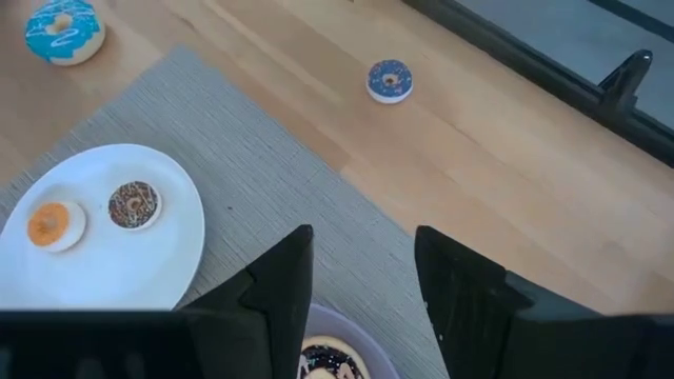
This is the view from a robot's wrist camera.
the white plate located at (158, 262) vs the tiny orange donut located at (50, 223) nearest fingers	The white plate.
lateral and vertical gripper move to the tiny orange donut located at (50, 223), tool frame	Left: 11.2 inches, down: 3.4 inches.
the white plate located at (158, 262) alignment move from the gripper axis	Left: 7.2 inches, down: 4.8 inches.
